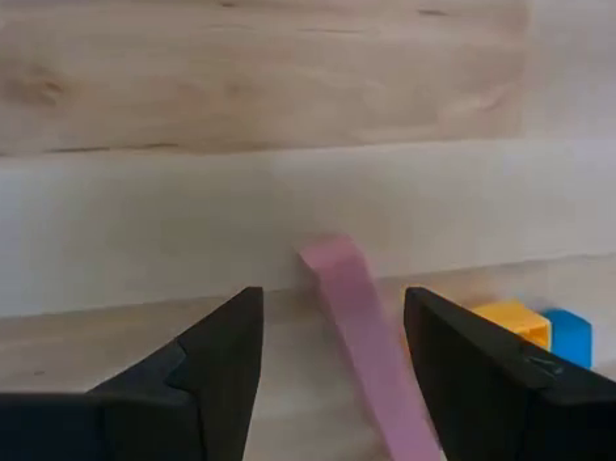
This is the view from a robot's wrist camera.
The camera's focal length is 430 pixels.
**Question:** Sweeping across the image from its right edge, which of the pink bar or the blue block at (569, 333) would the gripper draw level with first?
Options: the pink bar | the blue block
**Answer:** the blue block

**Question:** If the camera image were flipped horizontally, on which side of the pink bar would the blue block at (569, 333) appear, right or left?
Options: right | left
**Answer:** left

